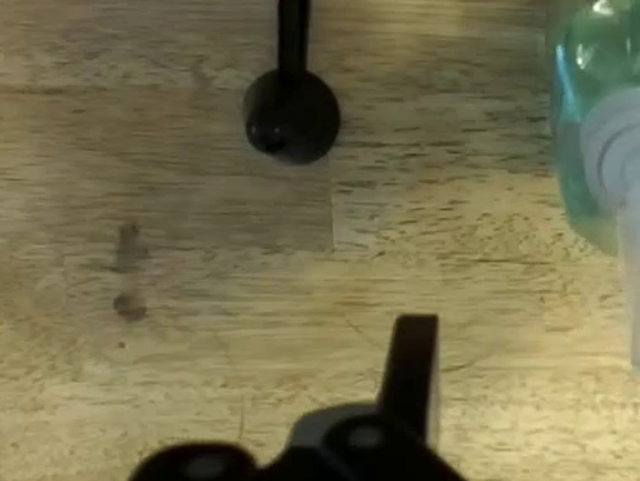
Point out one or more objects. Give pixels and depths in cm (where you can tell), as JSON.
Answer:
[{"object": "black scoop", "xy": [292, 34], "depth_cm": 34.2}, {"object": "bottle", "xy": [622, 52]}]

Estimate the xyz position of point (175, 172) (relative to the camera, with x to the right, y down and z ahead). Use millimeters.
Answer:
(-54, -26, 378)

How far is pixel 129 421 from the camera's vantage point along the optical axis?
0.425 meters

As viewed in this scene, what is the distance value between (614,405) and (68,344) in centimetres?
22.8

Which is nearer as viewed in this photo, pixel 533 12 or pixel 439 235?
pixel 533 12

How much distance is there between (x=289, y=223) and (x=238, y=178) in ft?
0.084

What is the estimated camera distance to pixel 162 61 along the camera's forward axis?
36.4 centimetres

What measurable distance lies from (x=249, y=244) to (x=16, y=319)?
0.108m

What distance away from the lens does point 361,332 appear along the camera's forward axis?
38.4 cm

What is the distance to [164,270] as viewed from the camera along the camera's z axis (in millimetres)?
395

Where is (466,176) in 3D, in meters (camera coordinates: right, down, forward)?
(0.055, -0.024, 0.350)

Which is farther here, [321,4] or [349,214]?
[349,214]

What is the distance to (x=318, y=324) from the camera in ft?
1.271

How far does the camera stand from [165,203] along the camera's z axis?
384 millimetres

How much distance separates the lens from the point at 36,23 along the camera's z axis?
371mm

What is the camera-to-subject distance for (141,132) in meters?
0.376

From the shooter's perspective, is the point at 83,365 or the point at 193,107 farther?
the point at 83,365

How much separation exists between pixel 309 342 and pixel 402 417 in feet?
0.866
